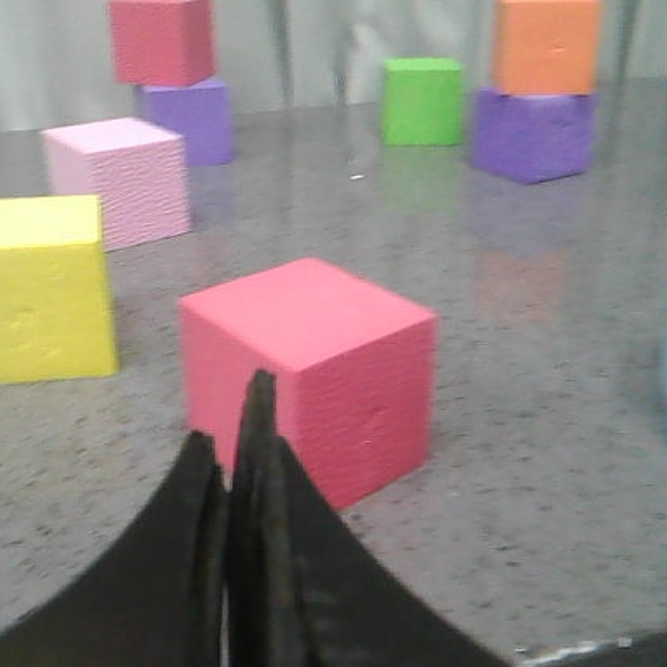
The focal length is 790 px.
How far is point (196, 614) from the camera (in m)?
0.08
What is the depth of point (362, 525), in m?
0.25
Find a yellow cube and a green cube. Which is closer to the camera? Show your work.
Yellow cube: at (21, 259), depth ~ 30.6 cm
Green cube: at (423, 89), depth ~ 64.7 cm
Compare the depths: 30.6 < 64.7
Closer: yellow cube
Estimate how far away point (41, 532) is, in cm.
25.0
